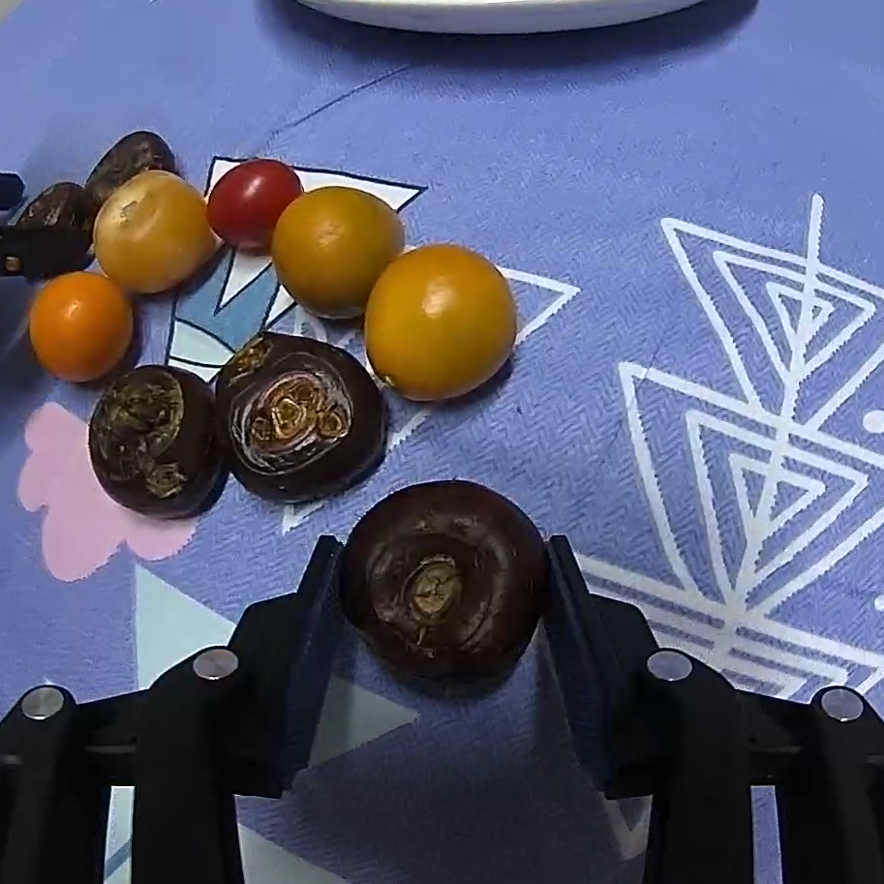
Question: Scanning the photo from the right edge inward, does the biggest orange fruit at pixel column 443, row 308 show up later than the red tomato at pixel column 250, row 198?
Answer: no

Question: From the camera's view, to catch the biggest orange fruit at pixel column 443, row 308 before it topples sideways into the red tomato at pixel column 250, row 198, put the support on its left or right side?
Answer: left

